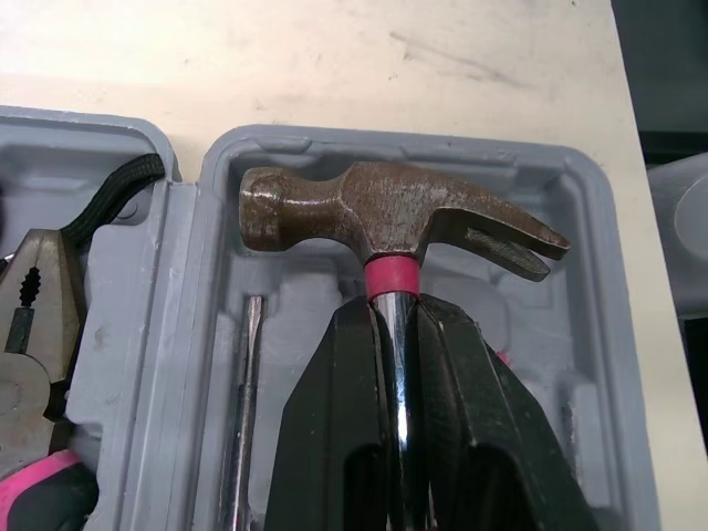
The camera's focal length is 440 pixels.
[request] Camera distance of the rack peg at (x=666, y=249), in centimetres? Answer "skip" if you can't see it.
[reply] skip
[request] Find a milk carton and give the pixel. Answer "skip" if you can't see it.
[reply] skip
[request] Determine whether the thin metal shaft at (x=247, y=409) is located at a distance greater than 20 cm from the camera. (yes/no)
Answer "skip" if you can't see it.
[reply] No
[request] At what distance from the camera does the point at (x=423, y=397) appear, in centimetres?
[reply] 7.8 cm
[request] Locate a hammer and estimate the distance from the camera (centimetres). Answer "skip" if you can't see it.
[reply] (x=387, y=215), 9.8 cm
